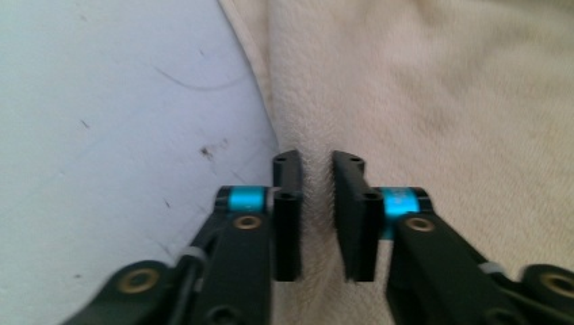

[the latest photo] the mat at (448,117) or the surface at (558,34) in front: The mat at (448,117).
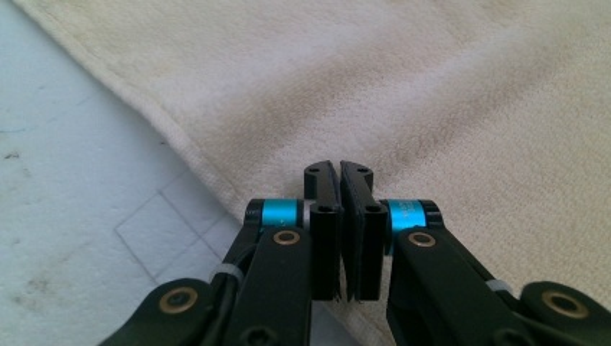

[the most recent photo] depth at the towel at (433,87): 5.3 in.
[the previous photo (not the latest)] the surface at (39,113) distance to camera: 5.2 in.
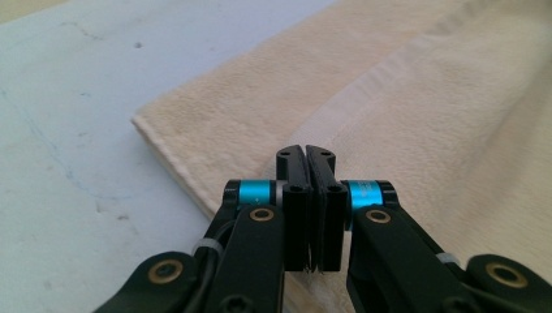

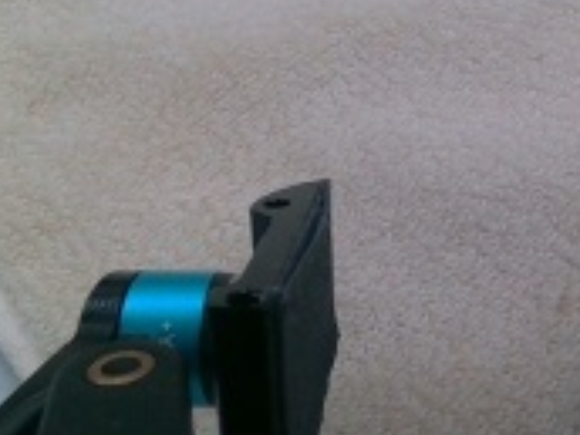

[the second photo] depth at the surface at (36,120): 4.9 in.
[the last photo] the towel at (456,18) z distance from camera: 6.4 in.
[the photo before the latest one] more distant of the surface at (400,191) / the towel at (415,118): The towel at (415,118).
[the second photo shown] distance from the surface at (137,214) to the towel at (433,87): 5.1 in.
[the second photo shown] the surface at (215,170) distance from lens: 4.0 in.
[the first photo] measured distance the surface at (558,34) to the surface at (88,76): 9.9 in.
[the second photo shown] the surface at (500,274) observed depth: 3.7 in.
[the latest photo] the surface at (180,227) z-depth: 5.7 in.
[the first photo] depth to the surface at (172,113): 5.3 in.
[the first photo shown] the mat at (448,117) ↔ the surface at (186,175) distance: 4.5 in.
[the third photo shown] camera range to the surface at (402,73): 8.5 in.
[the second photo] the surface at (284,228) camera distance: 2.9 in.
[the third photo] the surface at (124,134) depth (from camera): 6.9 in.
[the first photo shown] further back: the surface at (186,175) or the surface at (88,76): The surface at (88,76).
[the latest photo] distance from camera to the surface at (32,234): 5.9 in.
